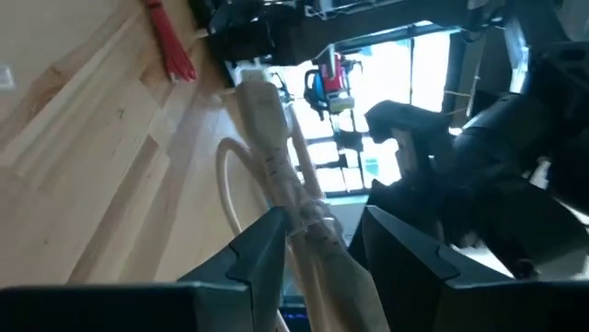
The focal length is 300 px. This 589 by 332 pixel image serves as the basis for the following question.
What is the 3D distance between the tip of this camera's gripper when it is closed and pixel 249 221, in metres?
0.482

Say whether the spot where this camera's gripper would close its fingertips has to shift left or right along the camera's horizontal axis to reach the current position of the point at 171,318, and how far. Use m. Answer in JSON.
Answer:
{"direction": "left", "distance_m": 0.026}

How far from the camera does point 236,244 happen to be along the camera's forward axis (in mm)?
74

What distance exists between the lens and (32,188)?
0.204 m

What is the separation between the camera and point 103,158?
26.2 centimetres

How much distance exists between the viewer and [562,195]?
205 millimetres

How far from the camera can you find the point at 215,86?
1.571ft

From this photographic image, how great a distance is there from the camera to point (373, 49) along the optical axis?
3.791 m

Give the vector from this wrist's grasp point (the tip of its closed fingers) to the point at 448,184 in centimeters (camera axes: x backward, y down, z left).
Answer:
(-9.2, -0.7, -8.9)

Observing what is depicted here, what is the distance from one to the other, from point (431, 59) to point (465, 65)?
396 mm

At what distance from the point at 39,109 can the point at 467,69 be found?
4.177 m

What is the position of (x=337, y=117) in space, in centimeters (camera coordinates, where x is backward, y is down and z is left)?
(-284.9, -47.2, -34.8)

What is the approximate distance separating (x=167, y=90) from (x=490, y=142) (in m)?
0.341

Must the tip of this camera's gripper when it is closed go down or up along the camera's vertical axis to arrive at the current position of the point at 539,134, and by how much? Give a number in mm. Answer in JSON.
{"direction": "up", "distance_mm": 43}

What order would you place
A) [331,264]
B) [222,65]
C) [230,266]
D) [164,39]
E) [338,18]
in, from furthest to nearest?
[222,65] → [338,18] → [164,39] → [331,264] → [230,266]

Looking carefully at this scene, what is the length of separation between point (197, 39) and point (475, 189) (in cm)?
41.1

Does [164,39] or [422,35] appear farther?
[422,35]

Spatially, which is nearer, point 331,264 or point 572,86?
point 331,264

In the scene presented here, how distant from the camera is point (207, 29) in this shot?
0.437 meters

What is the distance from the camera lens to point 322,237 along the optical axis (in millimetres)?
113

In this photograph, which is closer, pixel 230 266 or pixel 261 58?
pixel 230 266

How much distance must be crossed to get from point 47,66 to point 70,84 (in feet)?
0.063

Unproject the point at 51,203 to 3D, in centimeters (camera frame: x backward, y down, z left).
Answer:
(-21.5, 2.6, 18.2)

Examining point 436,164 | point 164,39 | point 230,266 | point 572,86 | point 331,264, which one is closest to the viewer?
point 230,266

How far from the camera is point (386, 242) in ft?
0.276

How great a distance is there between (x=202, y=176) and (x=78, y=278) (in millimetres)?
207

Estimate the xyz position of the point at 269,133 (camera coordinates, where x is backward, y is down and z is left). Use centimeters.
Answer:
(-12.6, -1.4, 1.3)
